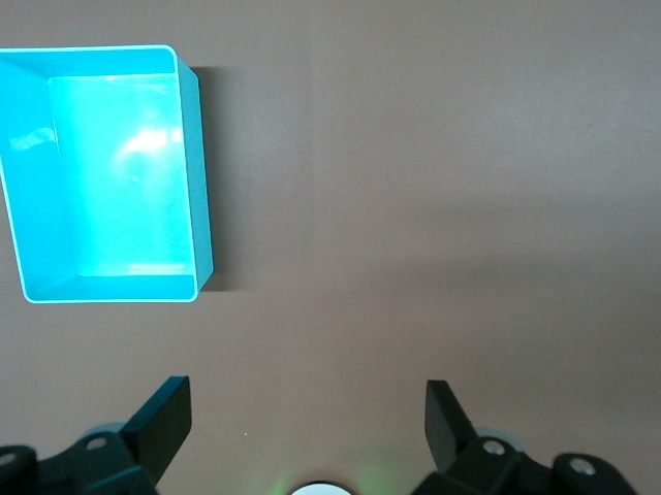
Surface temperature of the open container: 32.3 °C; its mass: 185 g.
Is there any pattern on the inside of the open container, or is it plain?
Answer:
It is plain and smooth, with bright shiny reflections on the bottom.
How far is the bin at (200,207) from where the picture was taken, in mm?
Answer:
577 millimetres.
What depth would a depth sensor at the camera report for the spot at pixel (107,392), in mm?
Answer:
684 millimetres.
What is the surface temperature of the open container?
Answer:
32.3 °C
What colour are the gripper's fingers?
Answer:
The gripper's fingers are black.
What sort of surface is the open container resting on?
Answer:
A plain, smooth greyish-brown surface.
